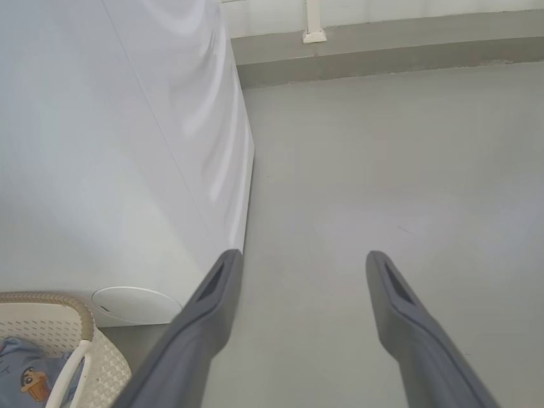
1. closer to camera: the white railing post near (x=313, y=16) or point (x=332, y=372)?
point (x=332, y=372)
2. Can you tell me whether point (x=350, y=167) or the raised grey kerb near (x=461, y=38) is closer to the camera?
point (x=350, y=167)
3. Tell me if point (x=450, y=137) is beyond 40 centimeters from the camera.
yes
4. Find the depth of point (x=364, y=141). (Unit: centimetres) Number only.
63.2
